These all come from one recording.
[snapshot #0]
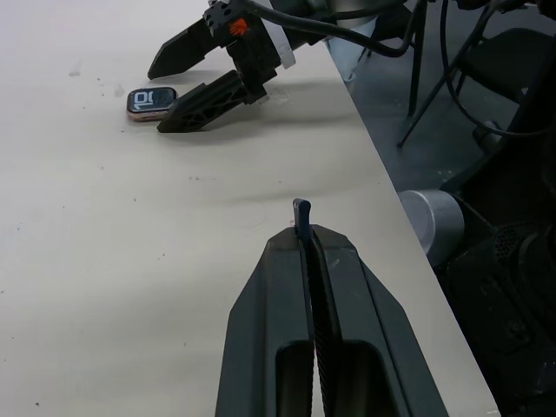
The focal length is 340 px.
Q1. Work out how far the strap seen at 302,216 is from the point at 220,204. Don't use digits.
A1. seven inches

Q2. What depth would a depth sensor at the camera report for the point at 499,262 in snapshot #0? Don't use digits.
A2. twelve inches

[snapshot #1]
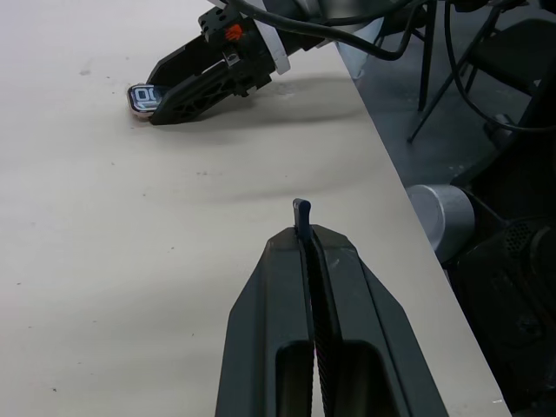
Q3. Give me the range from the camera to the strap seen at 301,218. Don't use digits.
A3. three inches

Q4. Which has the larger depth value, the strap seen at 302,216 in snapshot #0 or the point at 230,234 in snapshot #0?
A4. the point at 230,234 in snapshot #0

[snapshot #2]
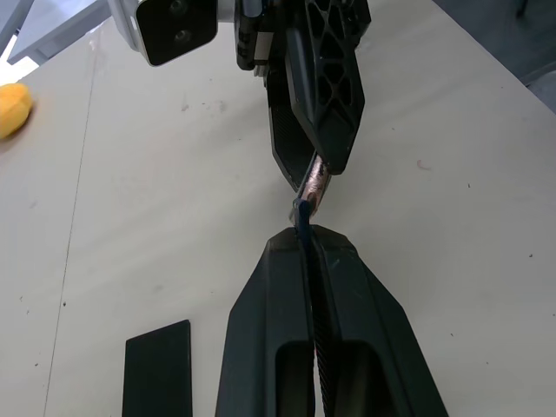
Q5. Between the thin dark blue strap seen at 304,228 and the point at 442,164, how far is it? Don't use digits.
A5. seven inches

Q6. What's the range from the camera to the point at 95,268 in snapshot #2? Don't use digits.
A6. fourteen inches

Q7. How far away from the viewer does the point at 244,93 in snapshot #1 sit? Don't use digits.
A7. eleven inches

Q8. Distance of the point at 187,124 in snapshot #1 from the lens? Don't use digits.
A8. twelve inches

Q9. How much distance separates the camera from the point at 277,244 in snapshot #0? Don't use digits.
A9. three inches

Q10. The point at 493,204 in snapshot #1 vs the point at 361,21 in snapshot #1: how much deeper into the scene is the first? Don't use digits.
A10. seven inches

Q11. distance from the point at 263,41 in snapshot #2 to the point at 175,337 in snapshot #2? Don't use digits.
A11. nine inches

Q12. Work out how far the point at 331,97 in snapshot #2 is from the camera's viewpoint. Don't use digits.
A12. four inches

